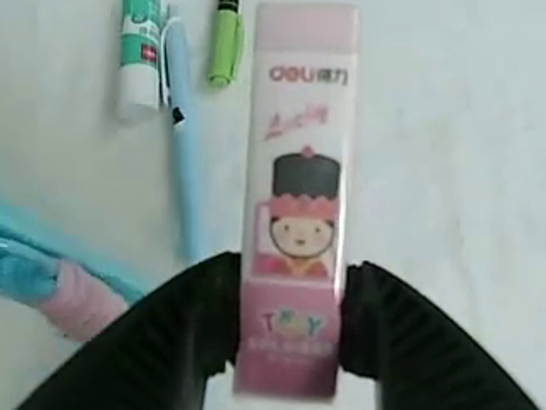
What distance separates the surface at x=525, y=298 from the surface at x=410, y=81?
12.7 cm.
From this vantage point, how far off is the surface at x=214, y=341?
12.9 cm.
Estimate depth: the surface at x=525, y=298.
33.4 cm.
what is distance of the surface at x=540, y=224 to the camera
34.6 cm.
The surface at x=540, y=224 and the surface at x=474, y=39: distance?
11.0 cm.
